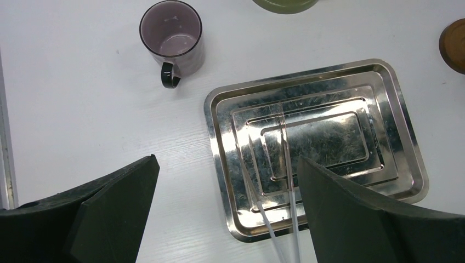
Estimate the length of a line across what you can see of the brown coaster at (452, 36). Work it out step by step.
Actual span: about 8.5 cm
Opposite edges: (452, 23), (452, 68)
Span in the image = 68 - 23 = 45 px
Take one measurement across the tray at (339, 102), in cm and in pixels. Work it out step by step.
Actual span: about 34.9 cm
Opposite edges: (216, 169), (412, 127)
Span in the image = sqrt((412 - 216)^2 + (169 - 127)^2) = 200 px
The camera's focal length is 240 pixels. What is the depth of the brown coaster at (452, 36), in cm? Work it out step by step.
Distance = focal length * actual span / span in the image = 240 * 8.5 / 45 = 45.3 cm
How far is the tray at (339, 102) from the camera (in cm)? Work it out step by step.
Distance = focal length * actual span / span in the image = 240 * 34.9 / 200 = 41.9 cm
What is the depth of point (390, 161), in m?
0.409
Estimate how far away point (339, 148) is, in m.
0.409
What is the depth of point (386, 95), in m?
0.424
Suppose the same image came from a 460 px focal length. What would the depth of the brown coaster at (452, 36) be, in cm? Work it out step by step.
Distance = focal length * actual span / span in the image = 460 * 8.5 / 45 = 86.9 cm
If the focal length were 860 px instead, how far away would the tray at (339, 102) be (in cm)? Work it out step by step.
Distance = focal length * actual span / span in the image = 860 * 34.9 / 200 = 150.1 cm
